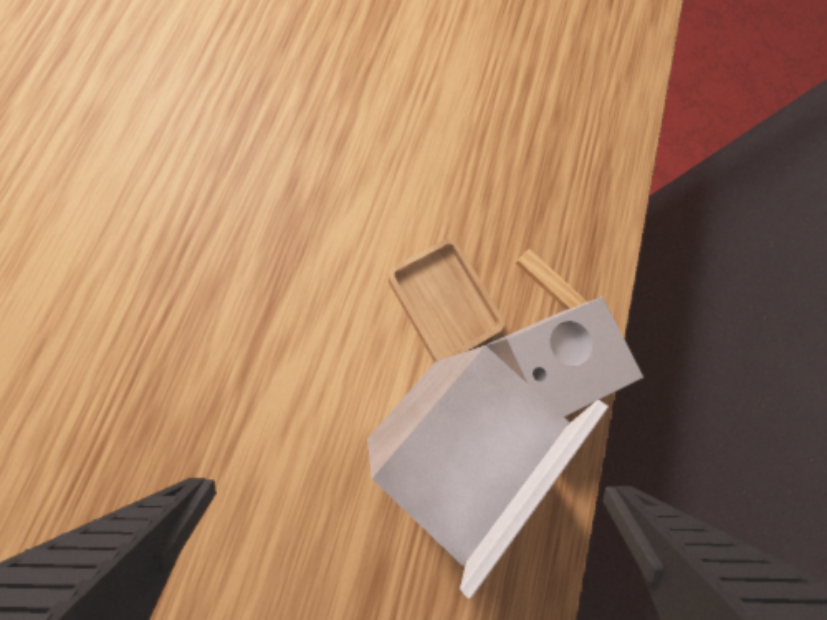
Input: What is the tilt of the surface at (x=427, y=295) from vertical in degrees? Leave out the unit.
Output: 90
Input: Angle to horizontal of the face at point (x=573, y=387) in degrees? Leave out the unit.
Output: 0
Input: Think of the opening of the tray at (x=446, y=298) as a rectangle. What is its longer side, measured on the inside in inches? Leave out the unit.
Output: 3
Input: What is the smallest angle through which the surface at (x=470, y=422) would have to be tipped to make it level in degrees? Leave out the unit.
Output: 0
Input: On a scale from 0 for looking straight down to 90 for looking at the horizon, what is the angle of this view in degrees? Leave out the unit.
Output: 13
